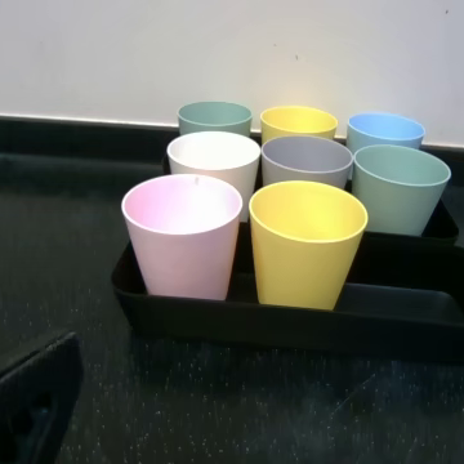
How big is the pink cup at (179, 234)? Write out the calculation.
True size ~ 8.3 cm
Endpoints: (175, 295), (184, 174)
Size in pixels = sqrt((184 - 175)**2 + (295 - 174)**2) = 121 px
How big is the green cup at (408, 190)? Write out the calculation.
True size ~ 6.9 cm
Endpoints: (352, 185), (442, 194)
Size in pixels = sqrt((442 - 352)**2 + (194 - 185)**2) = 90 px
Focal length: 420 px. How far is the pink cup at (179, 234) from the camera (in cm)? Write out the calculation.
Distance = focal length * true size / size in pixels = 420 * 8.3 / 121 = 28.8 cm
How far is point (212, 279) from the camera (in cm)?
27.1
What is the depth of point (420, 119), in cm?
46.4
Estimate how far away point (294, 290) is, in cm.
26.6
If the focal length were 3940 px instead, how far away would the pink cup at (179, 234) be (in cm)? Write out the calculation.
Distance = focal length * true size / size in pixels = 3940 * 8.3 / 121 = 270.3 cm
